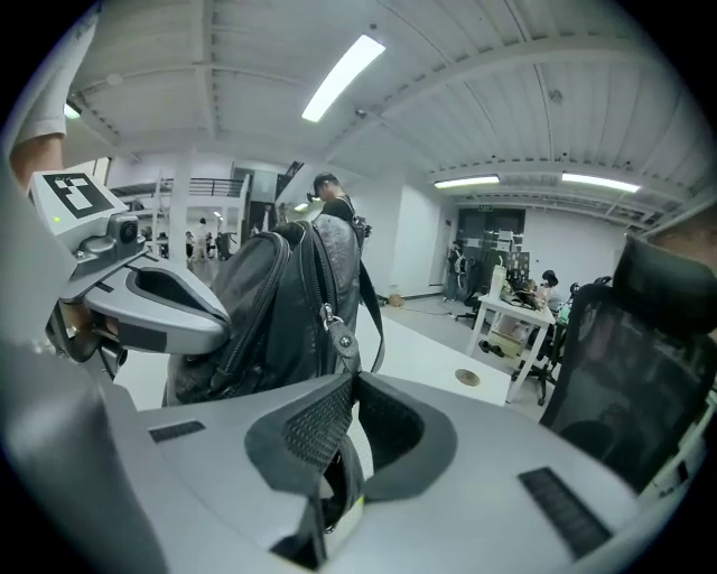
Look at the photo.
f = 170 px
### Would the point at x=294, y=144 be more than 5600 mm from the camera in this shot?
No.

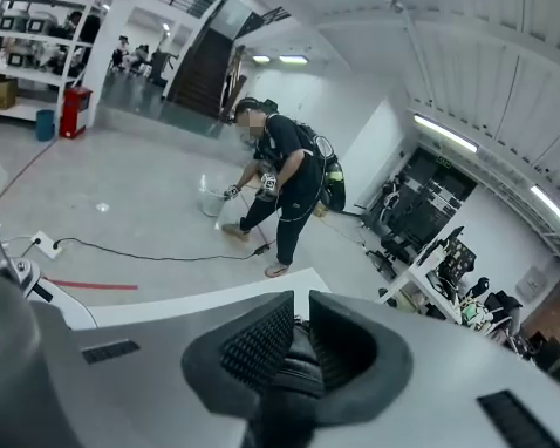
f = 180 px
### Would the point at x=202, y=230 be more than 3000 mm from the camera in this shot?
No.

